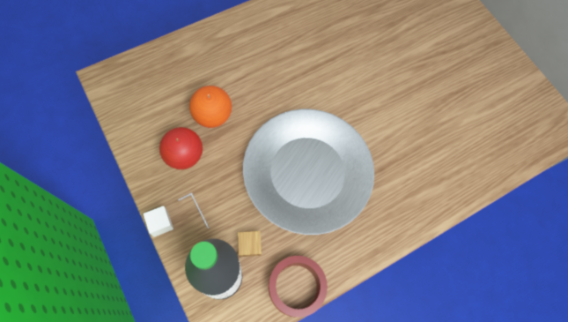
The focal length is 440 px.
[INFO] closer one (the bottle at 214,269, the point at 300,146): bottle at 214,269
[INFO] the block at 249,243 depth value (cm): 79.7
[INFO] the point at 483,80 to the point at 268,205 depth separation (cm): 14.2
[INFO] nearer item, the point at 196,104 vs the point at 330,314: point at 196,104
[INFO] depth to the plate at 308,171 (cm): 87.1
